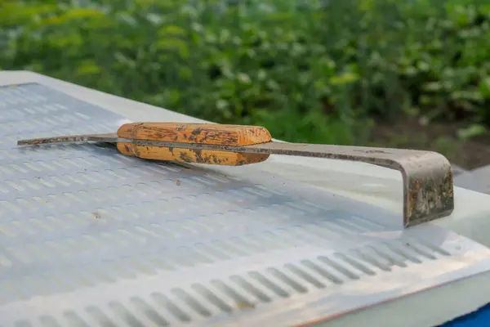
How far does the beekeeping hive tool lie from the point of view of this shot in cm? Depth: 53.4 cm.
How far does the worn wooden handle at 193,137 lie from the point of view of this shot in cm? Depth: 56.4 cm.
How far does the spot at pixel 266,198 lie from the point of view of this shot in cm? Depth: 53.5 cm.
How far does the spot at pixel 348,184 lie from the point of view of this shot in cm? Depth: 56.1 cm.
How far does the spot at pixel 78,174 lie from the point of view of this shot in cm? Depth: 57.5 cm.
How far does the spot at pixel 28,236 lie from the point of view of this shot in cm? Depth: 48.7 cm.
